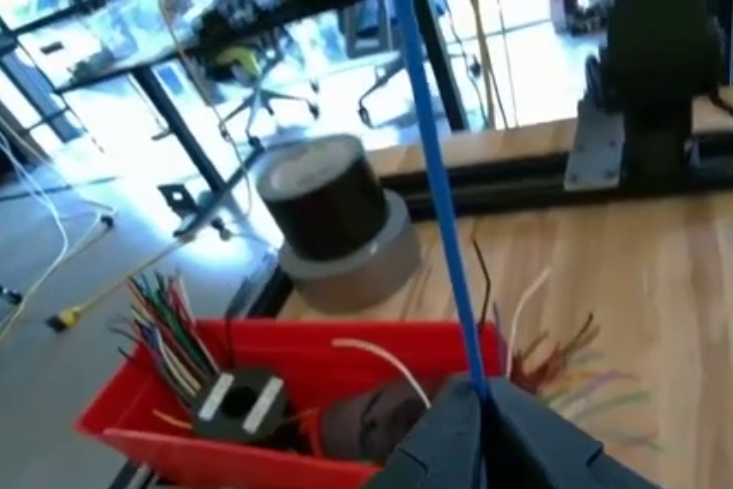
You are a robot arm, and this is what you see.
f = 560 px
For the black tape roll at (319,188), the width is 9.2 cm.
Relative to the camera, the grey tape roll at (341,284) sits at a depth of 48.5 cm.
